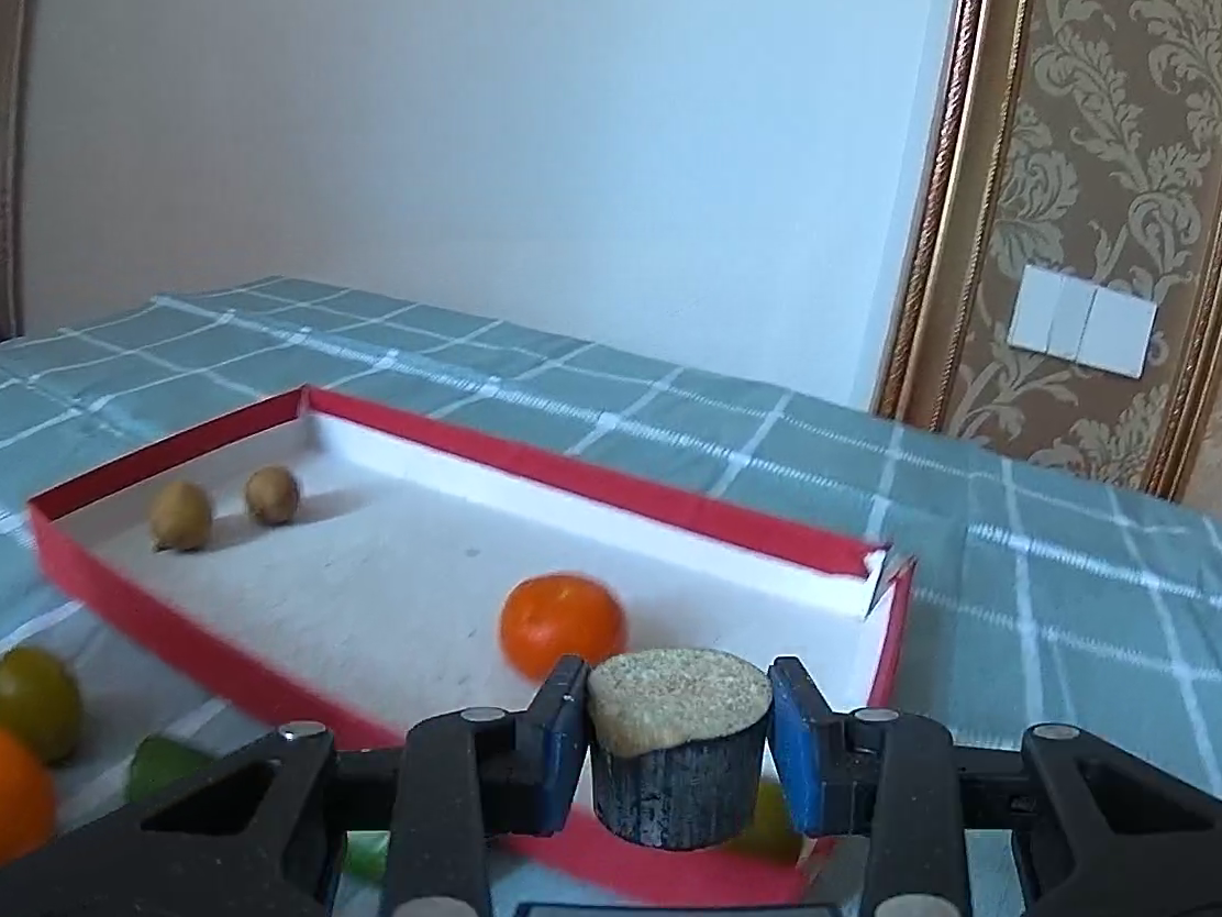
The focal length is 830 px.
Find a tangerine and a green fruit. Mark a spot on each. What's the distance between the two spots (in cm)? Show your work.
Tangerine: pixel (560, 612), depth: about 27.3 cm
Green fruit: pixel (35, 702), depth: about 18.1 cm
Offset in the image plane: about 15.1 cm
Depth offset = 27.3 - 18.1 = 9.2 cm
Distance = sqrt(offset in the image plane^2 + depth offset^2) = sqrt(15.1^2 + 9.2^2) = 17.7 cm
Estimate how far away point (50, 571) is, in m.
0.261
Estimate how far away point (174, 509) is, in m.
0.296
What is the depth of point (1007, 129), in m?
0.749
